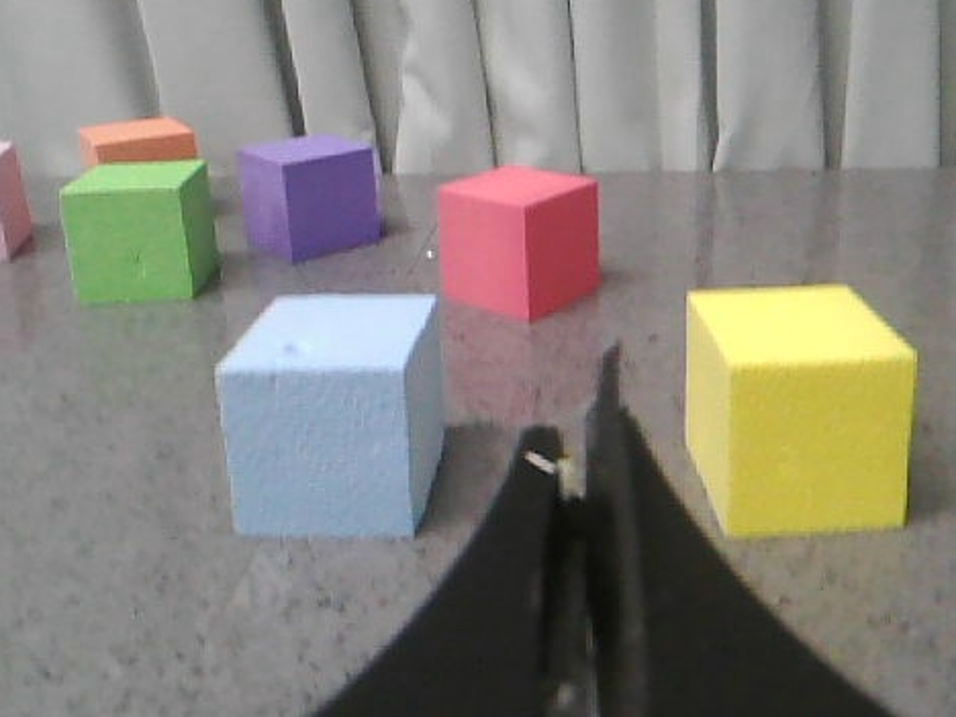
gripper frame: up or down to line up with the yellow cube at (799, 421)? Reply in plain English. For pointing at the yellow cube at (799, 421), the required vertical shift in the tool frame is down.
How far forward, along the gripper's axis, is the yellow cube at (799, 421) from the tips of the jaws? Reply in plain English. Counting only the direction the gripper points, the yellow cube at (799, 421) is ahead of the jaw tips by 17.6 centimeters.
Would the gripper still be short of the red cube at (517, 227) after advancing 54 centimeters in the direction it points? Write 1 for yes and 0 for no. 0
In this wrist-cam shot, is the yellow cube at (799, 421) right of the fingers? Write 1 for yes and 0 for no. 1
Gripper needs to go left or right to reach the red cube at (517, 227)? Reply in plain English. Relative to the end effector, the red cube at (517, 227) falls on the left.
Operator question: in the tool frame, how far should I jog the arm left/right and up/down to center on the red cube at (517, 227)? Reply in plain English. The alignment correction needed for the red cube at (517, 227) in the gripper's frame is 2.8 centimeters to the left and 10.2 centimeters down.
